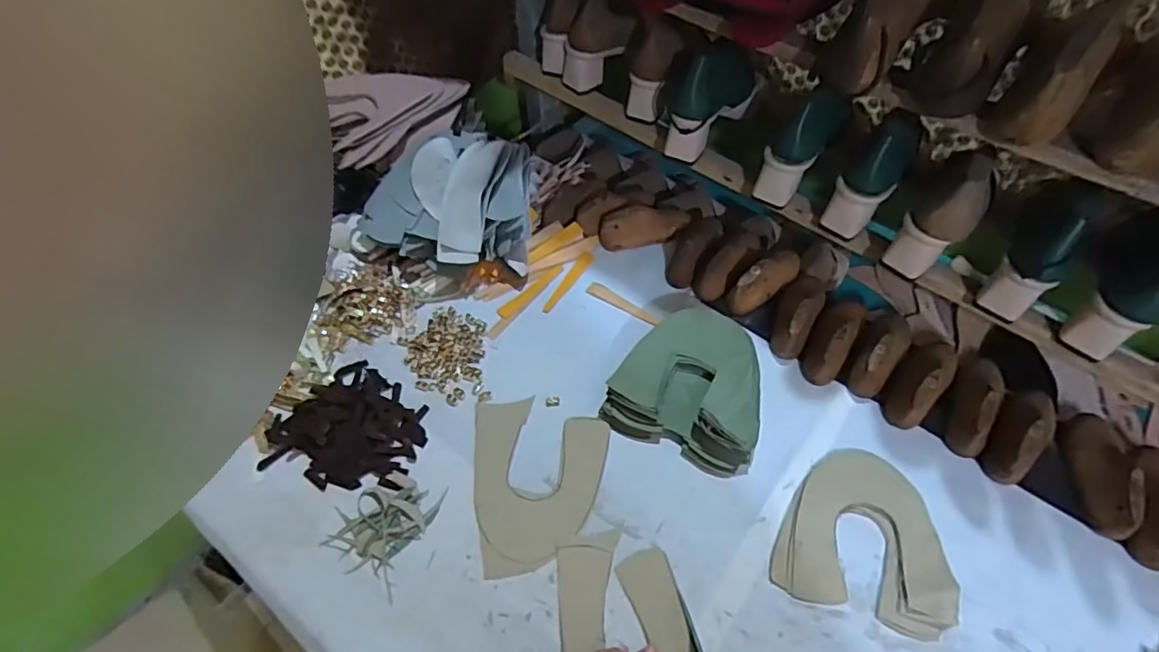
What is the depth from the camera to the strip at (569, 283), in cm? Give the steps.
Edges: (591, 252), (543, 313)
Actual size across the line of sight ≈ 10.7 cm
Size in pixels = sqrt((591 - 543)^2 + (313 - 252)^2) = 78 px
Focal length ≈ 580 px
Distance = focal length * actual size / size in pixels = 580 * 10.7 / 78 = 79.6 cm
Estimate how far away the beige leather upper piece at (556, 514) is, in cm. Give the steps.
Edges: (530, 397), (530, 572)
Actual size across the line of sight ≈ 19.3 cm
Size in pixels = 572 - 397 = 175 px
Distance = focal length * actual size / size in pixels = 580 * 19.3 / 175 = 64.0 cm
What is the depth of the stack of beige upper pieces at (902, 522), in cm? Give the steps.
Edges: (776, 537), (960, 599)
Actual size across the line of sight ≈ 20.1 cm
Size in pixels = sqrt((960 - 776)^2 + (599 - 537)^2) = 194 px
Distance = focal length * actual size / size in pixels = 580 * 20.1 / 194 = 60.1 cm
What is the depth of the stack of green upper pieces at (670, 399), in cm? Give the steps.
Edges: (705, 306), (705, 472)
Actual size across the line of sight ≈ 19.6 cm
Size in pixels = 472 - 306 = 166 px
Distance = focal length * actual size / size in pixels = 580 * 19.6 / 166 = 68.5 cm
